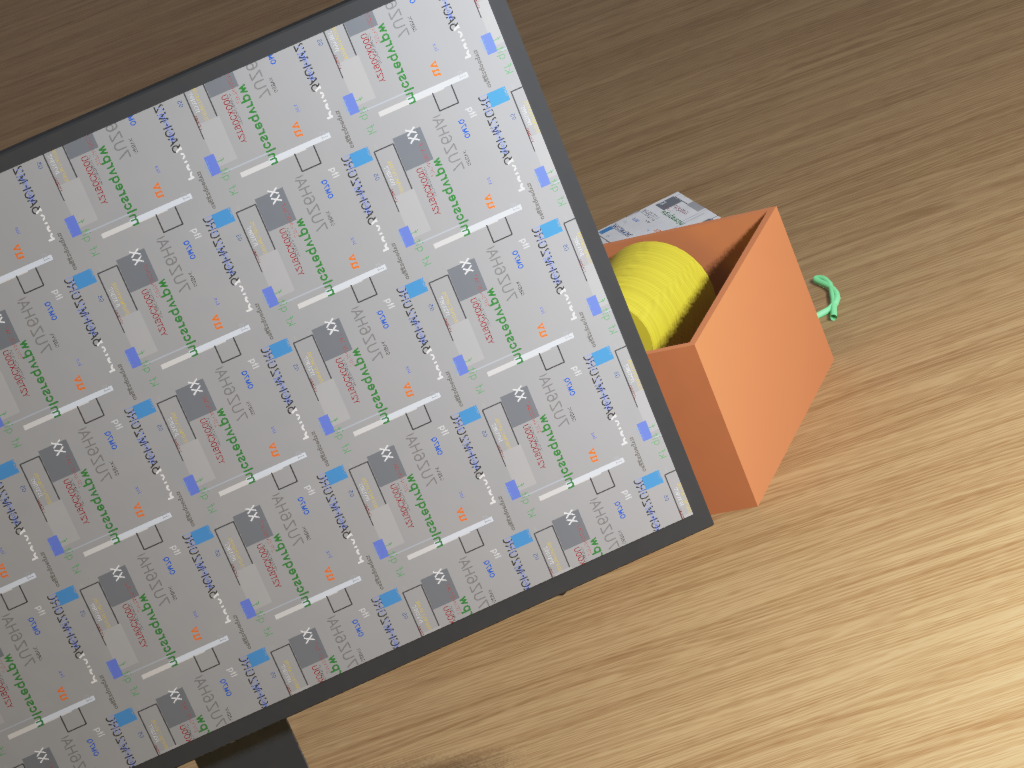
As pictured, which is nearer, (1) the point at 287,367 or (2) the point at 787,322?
(1) the point at 287,367

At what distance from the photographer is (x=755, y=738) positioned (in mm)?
2032

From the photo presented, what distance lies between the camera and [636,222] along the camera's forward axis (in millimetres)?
2809

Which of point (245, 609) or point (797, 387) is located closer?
point (245, 609)

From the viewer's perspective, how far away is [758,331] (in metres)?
2.35

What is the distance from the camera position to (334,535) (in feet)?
6.40

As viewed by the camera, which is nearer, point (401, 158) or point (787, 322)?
point (401, 158)

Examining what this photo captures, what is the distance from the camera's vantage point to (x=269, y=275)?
1.90 m

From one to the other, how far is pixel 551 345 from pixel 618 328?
1.49 inches

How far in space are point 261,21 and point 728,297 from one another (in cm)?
158.9

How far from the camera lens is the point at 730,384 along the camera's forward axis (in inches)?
90.46

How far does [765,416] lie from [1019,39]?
0.68 meters

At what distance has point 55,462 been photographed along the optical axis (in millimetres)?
1906

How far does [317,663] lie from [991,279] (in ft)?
2.34

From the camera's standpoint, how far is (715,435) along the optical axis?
2286 millimetres

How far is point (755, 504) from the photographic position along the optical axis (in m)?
2.30

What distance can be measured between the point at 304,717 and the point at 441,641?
0.31m

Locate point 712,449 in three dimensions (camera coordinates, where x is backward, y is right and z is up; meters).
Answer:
(-2.292, 0.128, -0.042)

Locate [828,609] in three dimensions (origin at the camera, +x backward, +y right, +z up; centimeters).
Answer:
(-213.9, 18.9, -13.4)

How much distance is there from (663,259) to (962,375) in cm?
21.9

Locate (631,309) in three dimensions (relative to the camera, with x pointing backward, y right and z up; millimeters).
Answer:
(-2370, 79, 49)
